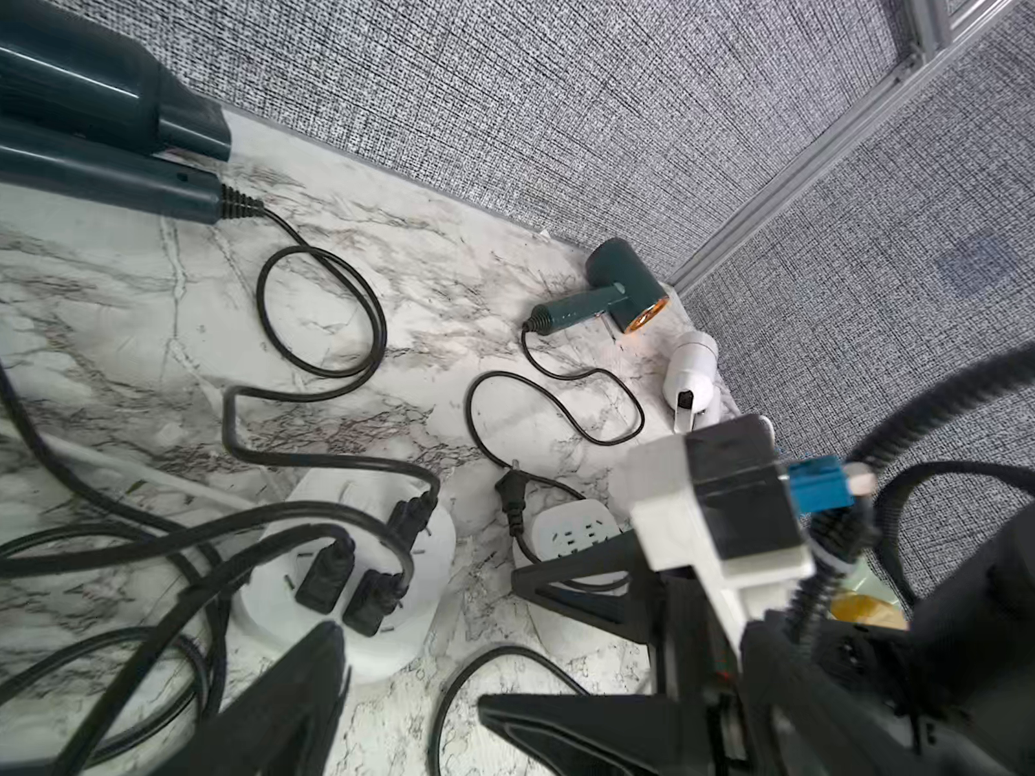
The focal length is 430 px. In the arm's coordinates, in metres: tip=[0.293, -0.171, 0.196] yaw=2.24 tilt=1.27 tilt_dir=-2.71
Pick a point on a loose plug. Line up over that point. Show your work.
Loose plug: pixel (512, 498)
Spot straight below the gripper: (305, 726)
Gap right in the picture ≈ 0.098 m
Gap up in the picture ≈ 0.133 m
Picture right, in the arm's axes = (cos(yaw), sin(yaw)) = (cos(2.24), sin(2.24)) = (-0.620, 0.784)
Picture up, in the arm's axes = (-sin(yaw), cos(yaw)) = (-0.784, -0.620)
Move = gap right * picture right + gap up * picture up = 0.098 * (-0.620, 0.784) + 0.133 * (-0.784, -0.620) = (-0.165, -0.006) m
New position = tip + move = (0.293, -0.171) + (-0.165, -0.006) = (0.128, -0.177) m
Length of the move = sqrt((-0.165)^2 + (-0.006)^2) = 0.165 m
Lined up before moving (within 0.02 m)? 0.165 >= 0.02, so no
